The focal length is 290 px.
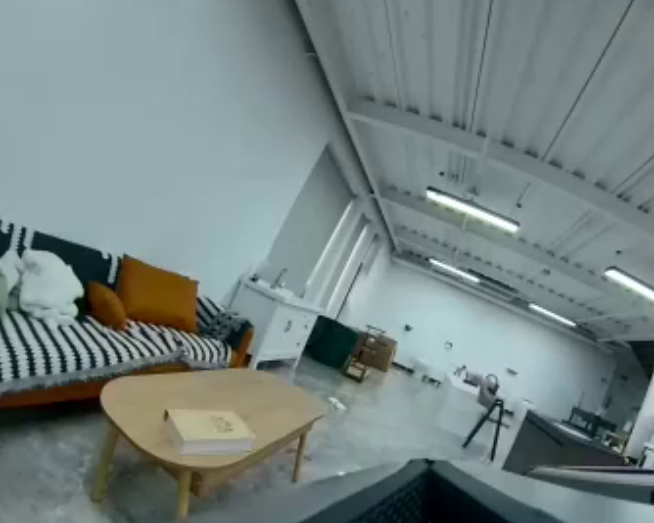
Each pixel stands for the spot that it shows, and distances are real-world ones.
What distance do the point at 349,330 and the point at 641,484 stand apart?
13.530 feet

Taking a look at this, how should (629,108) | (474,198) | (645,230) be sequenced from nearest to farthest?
(629,108), (645,230), (474,198)

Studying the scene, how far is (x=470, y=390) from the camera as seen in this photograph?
2.99 metres

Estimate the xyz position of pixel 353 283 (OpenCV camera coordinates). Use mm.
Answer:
(400, 329, 4650)

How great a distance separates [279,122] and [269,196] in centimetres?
64.4

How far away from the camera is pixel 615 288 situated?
2921 millimetres

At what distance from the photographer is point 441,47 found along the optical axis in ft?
6.06

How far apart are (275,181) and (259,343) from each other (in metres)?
1.43

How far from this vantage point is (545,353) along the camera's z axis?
3811 mm

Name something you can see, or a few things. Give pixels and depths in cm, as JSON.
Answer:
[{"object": "book", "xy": [210, 427], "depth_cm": 74.8}]

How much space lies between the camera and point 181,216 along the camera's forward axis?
2.07 metres

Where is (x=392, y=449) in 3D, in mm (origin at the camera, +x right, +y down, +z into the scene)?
(448, 1487, 2017)

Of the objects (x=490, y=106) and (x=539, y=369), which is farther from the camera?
(x=539, y=369)

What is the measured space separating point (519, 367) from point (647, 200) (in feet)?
11.00

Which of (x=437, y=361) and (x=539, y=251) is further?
(x=437, y=361)

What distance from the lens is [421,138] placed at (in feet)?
8.65

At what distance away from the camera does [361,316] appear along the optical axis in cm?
474.1

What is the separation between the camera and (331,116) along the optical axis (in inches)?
120.91
